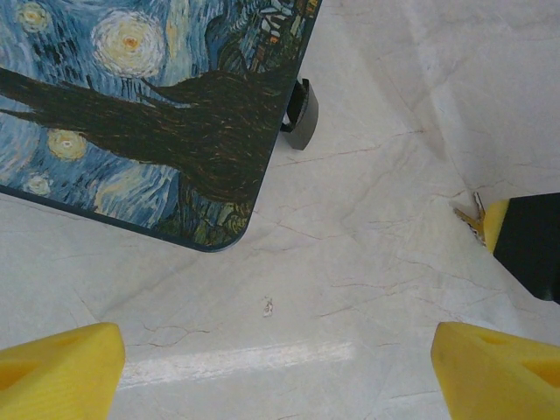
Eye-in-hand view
From the camera, how far is the spot at pixel x=16, y=115?
Answer:
about 10.8 cm
How far into the scene is the spot at pixel x=241, y=394, counting from the camera?
Answer:
about 20.8 cm
How far from the camera would you say the spot at pixel x=269, y=24 is?
Answer:
about 13.1 cm
